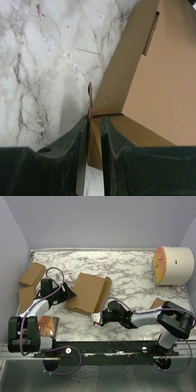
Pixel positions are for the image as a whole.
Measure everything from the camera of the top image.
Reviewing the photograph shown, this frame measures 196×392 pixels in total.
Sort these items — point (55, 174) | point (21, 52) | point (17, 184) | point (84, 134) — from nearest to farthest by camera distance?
point (17, 184) → point (55, 174) → point (84, 134) → point (21, 52)

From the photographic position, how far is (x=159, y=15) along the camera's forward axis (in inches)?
6.53

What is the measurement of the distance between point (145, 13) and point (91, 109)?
12.9 cm

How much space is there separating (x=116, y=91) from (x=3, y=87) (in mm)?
105

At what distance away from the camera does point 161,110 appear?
0.146 metres

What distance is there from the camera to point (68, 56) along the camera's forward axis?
18.3cm

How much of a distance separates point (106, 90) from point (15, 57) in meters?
0.095

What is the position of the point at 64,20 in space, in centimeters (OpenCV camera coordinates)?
(-3.8, -9.0, 18.6)

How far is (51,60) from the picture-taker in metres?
0.173

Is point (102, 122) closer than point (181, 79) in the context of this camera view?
Yes

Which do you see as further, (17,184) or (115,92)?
(115,92)

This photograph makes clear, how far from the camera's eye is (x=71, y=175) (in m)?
0.062

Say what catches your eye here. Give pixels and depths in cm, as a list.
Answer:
- box [174,81]: 16.1 cm

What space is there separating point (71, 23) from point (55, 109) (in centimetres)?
10.3

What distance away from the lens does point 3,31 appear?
6.11 inches

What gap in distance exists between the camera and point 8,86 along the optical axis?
152 millimetres

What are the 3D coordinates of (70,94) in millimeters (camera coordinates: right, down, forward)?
(-30, -4, 179)

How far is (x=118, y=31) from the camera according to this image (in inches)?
8.74
